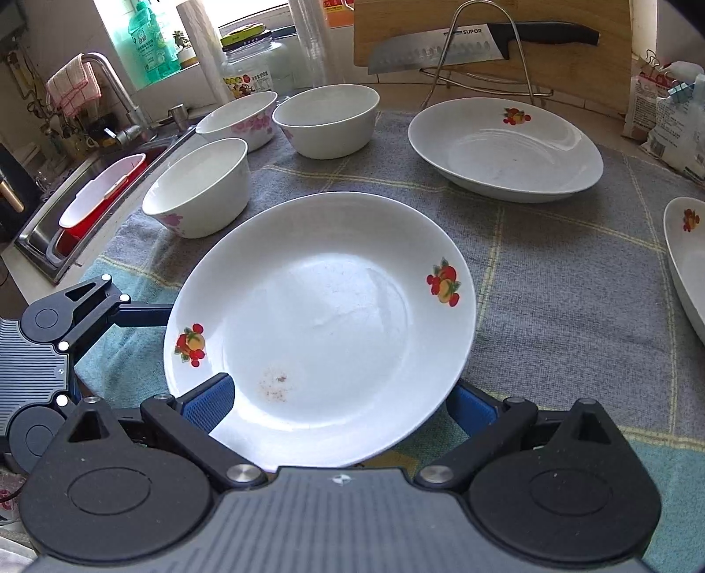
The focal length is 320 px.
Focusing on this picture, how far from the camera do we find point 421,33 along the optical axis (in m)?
0.285

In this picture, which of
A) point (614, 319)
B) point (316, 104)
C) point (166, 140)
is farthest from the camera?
point (166, 140)

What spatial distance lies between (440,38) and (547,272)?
0.303 m

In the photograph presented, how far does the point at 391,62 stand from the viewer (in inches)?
13.06

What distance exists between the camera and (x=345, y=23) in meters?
0.369

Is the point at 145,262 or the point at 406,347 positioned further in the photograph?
the point at 145,262

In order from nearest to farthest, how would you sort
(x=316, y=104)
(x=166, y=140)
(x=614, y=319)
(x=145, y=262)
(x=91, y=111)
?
(x=614, y=319)
(x=145, y=262)
(x=316, y=104)
(x=166, y=140)
(x=91, y=111)

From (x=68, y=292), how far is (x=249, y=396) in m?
0.151

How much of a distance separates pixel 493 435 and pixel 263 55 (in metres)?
0.538

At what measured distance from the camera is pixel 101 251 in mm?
341

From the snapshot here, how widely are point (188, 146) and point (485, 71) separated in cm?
46.0

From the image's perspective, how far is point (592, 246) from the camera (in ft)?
0.616

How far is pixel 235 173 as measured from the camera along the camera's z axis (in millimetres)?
244

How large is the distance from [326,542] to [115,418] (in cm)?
6.8

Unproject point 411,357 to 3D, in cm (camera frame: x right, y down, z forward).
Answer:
(3.6, 2.9, 16.4)

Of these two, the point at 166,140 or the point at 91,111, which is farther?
the point at 91,111

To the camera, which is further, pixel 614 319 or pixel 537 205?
pixel 537 205

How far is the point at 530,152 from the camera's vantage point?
0.252 metres

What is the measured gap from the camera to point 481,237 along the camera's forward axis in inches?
8.41

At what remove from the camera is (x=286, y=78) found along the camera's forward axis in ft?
1.413

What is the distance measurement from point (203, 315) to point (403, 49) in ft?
1.243

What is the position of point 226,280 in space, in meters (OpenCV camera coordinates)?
(-0.080, -0.014, 0.218)

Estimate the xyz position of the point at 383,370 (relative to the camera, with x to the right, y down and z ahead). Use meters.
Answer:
(0.022, 0.036, 0.168)
